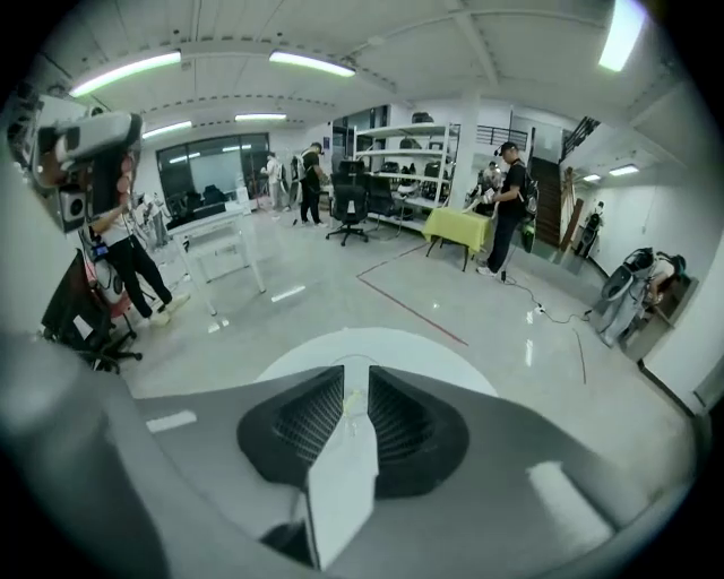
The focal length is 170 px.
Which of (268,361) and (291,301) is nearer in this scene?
(268,361)

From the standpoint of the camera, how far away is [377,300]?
62.46 inches

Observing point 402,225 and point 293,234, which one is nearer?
point 293,234

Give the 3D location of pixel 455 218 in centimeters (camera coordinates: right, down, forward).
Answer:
(116.6, -79.5, 182.1)

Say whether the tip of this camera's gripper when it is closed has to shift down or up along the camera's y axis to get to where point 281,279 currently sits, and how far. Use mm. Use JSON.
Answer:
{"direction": "up", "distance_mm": 107}

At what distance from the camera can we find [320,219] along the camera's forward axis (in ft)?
12.04

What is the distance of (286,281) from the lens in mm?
1797

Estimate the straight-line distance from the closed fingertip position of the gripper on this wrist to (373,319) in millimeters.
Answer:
1316

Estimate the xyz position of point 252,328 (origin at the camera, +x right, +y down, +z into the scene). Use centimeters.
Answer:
(-86.8, 36.1, 125.3)

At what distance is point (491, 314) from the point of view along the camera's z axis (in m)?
1.43

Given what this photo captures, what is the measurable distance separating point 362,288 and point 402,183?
2.45m

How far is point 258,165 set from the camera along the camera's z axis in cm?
463.8

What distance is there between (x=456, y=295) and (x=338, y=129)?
6878 mm

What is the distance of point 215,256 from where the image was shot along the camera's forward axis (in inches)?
88.80

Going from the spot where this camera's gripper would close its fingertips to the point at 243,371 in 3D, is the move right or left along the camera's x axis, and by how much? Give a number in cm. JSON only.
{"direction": "left", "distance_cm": 77.0}

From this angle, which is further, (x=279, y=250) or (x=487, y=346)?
(x=279, y=250)

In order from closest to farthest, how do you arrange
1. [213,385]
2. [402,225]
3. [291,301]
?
1. [213,385]
2. [291,301]
3. [402,225]

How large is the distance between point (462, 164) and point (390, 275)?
8.019 feet

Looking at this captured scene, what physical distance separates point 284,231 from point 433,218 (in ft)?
8.86

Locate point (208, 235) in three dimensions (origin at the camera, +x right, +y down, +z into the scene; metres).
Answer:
(-1.429, -0.468, 1.289)

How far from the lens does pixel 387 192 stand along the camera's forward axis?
2.34 meters

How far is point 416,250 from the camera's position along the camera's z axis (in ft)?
8.30

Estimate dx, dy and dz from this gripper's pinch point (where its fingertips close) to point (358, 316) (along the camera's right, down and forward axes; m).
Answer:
(0.003, 0.212, 1.314)

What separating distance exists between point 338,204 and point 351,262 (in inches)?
36.03

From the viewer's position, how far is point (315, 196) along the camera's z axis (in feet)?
9.76

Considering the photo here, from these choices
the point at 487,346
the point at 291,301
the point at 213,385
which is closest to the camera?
the point at 213,385

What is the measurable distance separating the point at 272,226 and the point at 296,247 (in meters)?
1.46
